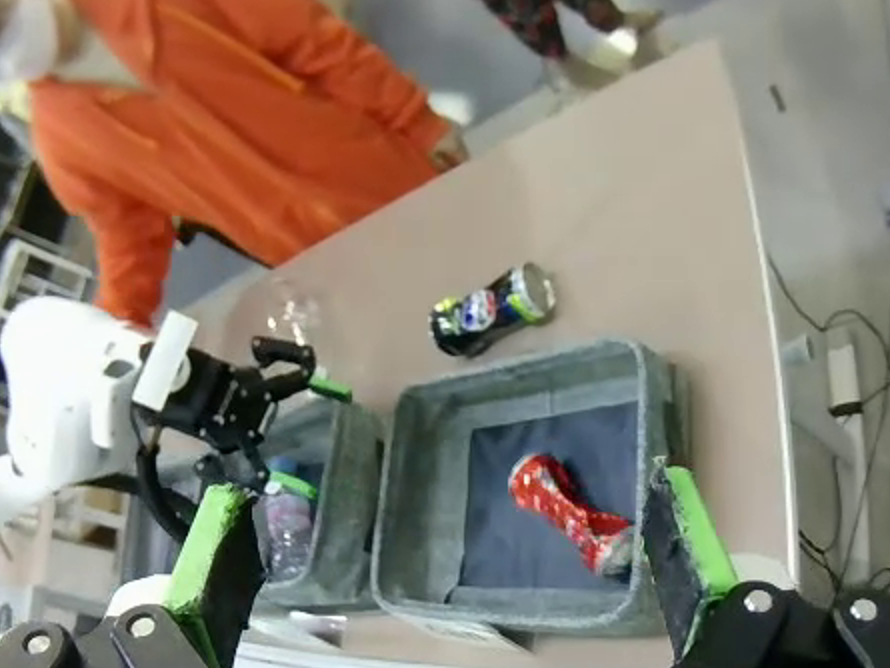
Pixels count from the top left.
### So which is further, the red can at (569,511) or the basket at (419,495)?
the basket

### i need the depth for the dark can at (493,307)
Report lengths in mm.
734 millimetres

### What would a ruler say the dark can at (493,307) is, lengthwise? Report lengths in mm.
136 millimetres

### What's the actual width across the dark can at (493,307)? Report lengths in mm.
56 millimetres

### Estimate, in the real 3D scene, the distance from the dark can at (493,307) to the basket at (419,495). Report lengths in mm.
205 millimetres

